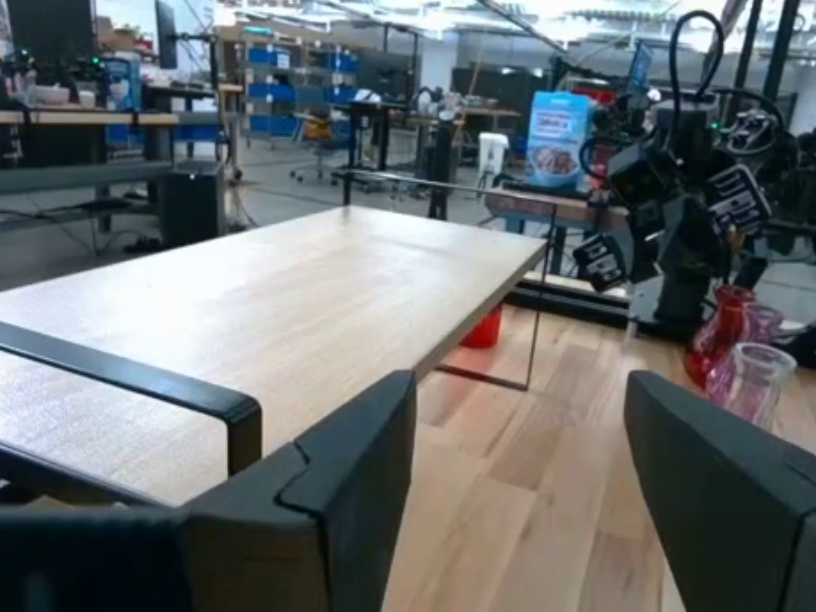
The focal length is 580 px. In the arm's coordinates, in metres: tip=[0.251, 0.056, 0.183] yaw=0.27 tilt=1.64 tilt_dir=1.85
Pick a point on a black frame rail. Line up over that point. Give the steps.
Black frame rail: pixel (107, 369)
Going straight down, the gripper lands: below the image
Error right in the image ~ -0.100 m
Error up in the image ~ 0.031 m
Image right, in the arm's axes = (cos(yaw), sin(yaw)) = (cos(0.27), sin(0.27)) = (0.964, 0.267)
Image up, in the arm's axes = (-sin(yaw), cos(yaw)) = (-0.267, 0.964)
Move = error right * image right + error up * image up = -0.100 * (0.964, 0.267) + 0.031 * (-0.267, 0.964) = (-0.105, 0.003) m
Goal = tip + move = (0.251, 0.056) + (-0.105, 0.003) = (0.146, 0.059) m
Length of the move = sqrt((-0.105)**2 + 0.003**2) = 0.105 m
Lined up already (within 0.02 m)? 0.105 >= 0.02, so no
